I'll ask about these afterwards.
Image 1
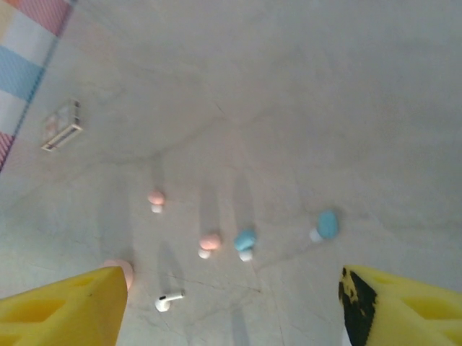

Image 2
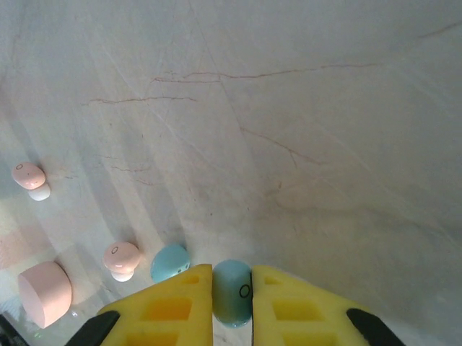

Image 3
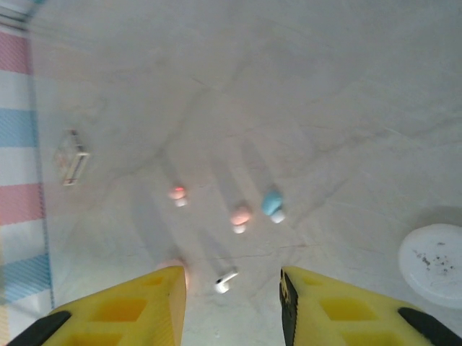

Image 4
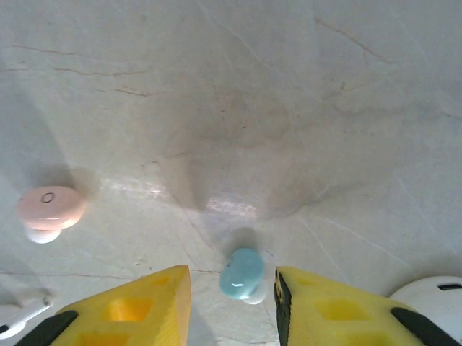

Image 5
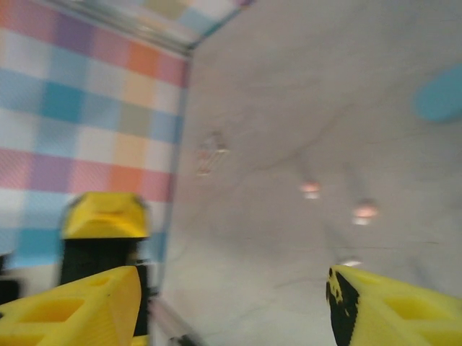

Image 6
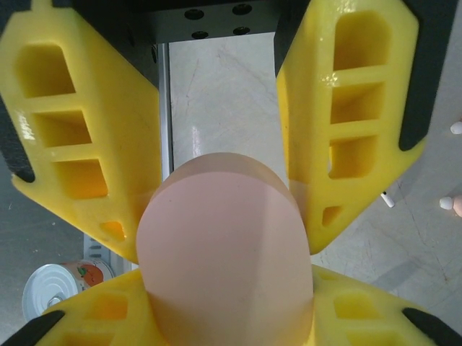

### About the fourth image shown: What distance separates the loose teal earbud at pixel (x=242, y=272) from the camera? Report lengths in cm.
11.0

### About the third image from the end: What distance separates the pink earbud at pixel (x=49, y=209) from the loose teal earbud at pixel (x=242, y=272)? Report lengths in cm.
7.4

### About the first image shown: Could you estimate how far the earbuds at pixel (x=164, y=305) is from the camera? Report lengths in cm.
28.4

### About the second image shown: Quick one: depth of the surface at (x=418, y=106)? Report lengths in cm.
6.2

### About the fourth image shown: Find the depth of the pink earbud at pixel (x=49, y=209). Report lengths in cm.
9.9

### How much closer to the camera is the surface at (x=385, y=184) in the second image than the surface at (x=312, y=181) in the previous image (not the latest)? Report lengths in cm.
32.5

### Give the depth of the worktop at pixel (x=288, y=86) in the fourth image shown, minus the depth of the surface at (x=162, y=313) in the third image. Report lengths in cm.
2.3

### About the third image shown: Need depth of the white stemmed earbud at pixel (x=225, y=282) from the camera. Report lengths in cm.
29.9

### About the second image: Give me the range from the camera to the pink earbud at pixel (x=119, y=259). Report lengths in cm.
14.3

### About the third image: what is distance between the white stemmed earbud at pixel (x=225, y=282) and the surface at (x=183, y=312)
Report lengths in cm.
22.1

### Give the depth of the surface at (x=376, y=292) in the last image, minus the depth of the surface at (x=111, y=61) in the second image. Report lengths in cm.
-4.6

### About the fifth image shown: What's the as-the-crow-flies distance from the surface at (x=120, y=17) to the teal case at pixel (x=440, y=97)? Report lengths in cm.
75.6

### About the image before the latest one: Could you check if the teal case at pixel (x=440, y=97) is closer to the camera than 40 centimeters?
Yes.

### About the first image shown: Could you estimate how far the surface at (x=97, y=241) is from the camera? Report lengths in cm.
37.6

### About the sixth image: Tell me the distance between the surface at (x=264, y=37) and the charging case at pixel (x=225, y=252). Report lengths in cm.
35.7

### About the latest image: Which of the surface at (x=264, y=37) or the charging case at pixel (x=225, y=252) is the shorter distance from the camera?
charging case at pixel (x=225, y=252)

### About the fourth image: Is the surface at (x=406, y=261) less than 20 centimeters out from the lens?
Yes.

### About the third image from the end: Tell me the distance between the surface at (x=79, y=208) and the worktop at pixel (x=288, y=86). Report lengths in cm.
8.4

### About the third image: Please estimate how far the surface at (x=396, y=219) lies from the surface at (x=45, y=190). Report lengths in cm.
67.9

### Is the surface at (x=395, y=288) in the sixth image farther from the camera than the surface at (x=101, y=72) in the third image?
No.

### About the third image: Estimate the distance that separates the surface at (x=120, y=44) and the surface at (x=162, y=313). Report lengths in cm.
41.9

